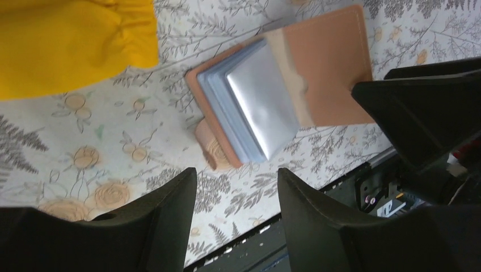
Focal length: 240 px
**Question:** Quick one: fingertip distance to the card holder near column 319, row 49 (inches)? Roughly is fine. Digits only.
**Answer:** 5

